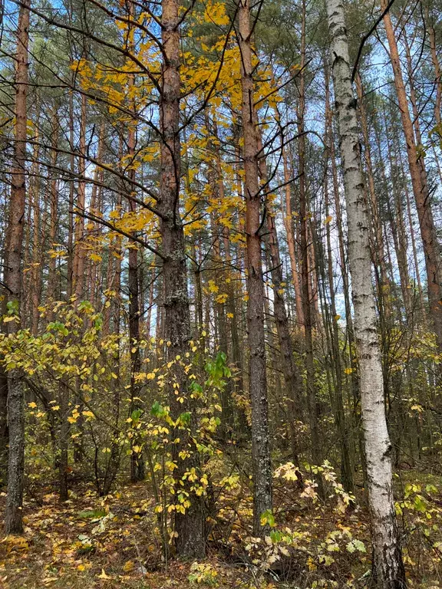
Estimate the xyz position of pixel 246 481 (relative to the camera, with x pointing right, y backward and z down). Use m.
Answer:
(0.37, -4.89, 2.70)

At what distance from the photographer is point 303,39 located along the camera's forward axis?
5.21 metres

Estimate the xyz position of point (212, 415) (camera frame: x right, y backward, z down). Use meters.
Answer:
(-0.10, -3.70, 1.32)

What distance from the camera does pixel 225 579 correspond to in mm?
2963

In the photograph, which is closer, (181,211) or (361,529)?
(361,529)

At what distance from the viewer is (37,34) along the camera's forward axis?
20.7 feet

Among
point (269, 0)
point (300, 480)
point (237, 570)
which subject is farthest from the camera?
point (269, 0)

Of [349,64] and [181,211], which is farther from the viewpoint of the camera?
[181,211]

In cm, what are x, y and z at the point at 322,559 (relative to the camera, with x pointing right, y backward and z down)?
(94, -313, 245)

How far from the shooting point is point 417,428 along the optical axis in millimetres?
6812

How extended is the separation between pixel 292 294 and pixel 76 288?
13.8m

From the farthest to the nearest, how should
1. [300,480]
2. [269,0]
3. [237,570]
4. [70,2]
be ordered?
[269,0] → [300,480] → [70,2] → [237,570]

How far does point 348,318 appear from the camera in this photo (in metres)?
4.99

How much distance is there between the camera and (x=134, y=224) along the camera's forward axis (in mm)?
4496

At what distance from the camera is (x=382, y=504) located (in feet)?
7.96

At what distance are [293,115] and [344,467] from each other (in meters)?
8.38

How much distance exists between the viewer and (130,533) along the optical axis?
398 centimetres

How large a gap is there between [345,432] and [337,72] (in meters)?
4.57

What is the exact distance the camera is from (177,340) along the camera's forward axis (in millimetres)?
3211

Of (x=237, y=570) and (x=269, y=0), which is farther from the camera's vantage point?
(x=269, y=0)

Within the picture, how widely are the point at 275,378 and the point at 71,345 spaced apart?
5.82 meters

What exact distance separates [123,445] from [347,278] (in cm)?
439

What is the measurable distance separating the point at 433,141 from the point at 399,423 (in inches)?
164
